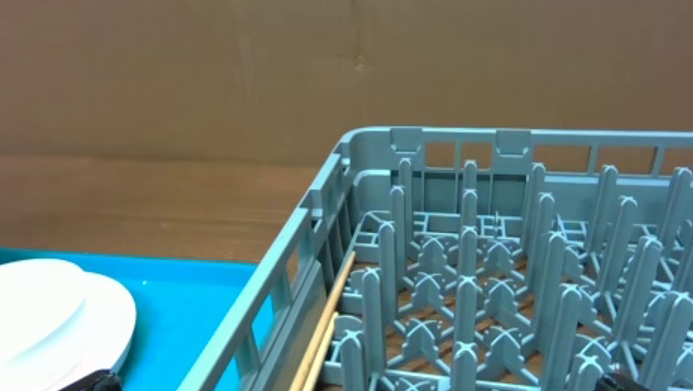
farther from viewpoint point (562, 127) vs point (214, 137): Point (214, 137).
direct distance point (87, 360)–point (562, 127): 51.7 cm.
point (281, 54) distance from viewpoint: 59.9 cm.
measured depth of point (278, 8): 57.5 cm.
point (14, 11) camera range: 66.4 cm.
